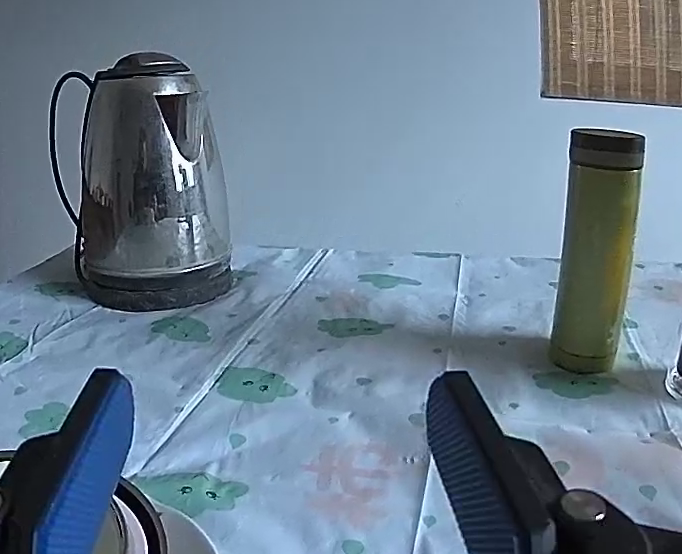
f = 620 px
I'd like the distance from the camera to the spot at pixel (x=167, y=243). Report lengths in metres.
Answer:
0.583 metres
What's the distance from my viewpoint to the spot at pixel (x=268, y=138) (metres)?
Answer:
1.844 metres
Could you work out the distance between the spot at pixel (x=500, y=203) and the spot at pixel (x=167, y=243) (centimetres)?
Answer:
136.0 centimetres
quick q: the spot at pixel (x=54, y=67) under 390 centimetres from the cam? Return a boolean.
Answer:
true
